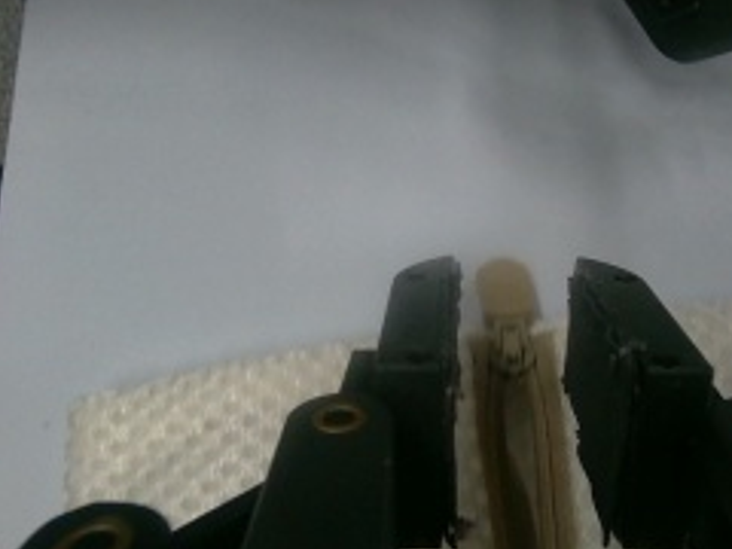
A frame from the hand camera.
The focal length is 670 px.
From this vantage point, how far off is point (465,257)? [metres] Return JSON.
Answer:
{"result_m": 0.13}
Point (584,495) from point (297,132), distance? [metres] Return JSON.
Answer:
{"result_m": 0.09}
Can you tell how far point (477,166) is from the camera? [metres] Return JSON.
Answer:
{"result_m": 0.14}
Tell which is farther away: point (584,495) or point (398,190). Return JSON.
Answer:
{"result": "point (398,190)"}
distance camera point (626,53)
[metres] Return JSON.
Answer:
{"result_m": 0.15}
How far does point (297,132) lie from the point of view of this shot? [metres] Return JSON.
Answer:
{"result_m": 0.15}
